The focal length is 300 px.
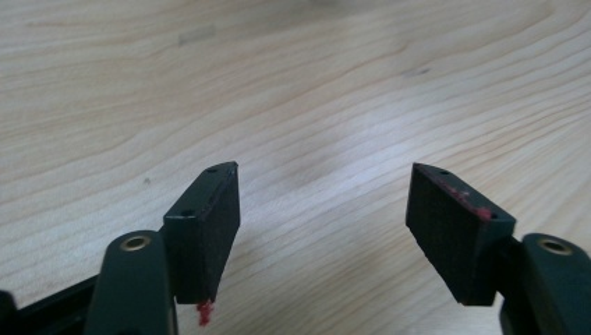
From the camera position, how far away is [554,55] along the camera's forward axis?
19.1cm

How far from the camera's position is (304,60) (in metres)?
0.17

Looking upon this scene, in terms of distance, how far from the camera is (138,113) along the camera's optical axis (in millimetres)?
143

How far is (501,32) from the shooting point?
198 millimetres

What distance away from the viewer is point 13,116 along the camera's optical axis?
13.7 centimetres

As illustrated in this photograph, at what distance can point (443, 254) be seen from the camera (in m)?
0.08

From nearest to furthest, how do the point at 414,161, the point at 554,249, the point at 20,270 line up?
the point at 554,249 < the point at 20,270 < the point at 414,161

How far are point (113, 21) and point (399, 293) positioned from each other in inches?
7.99

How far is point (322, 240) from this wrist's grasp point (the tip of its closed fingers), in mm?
23

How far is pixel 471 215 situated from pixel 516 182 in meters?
0.10

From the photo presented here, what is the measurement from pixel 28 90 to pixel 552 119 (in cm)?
27.0

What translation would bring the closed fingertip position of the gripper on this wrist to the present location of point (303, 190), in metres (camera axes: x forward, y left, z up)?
(0.017, 0.006, -0.002)

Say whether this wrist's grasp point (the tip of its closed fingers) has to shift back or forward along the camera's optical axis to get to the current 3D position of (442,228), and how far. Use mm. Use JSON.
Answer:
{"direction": "back", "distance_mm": 32}

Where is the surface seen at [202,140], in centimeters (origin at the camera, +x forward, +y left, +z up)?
(13.9, 4.3, 1.3)

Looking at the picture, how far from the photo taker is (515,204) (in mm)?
136

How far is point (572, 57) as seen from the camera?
0.19 meters

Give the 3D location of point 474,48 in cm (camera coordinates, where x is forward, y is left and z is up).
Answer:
(18.8, -11.2, 7.5)

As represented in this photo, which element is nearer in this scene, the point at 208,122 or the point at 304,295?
the point at 304,295

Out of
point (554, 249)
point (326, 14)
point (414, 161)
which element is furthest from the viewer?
point (326, 14)

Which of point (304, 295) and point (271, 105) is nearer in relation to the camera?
point (304, 295)

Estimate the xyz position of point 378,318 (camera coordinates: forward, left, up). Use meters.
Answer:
(0.108, -0.030, -0.054)

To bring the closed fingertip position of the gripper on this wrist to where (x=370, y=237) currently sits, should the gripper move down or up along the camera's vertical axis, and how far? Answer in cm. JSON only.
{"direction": "down", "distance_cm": 2.1}

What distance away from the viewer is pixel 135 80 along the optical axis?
15.3 centimetres

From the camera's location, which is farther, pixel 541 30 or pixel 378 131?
pixel 541 30

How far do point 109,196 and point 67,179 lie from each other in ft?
0.07

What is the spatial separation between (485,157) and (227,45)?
14.8 cm

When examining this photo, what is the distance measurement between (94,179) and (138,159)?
1.9 cm
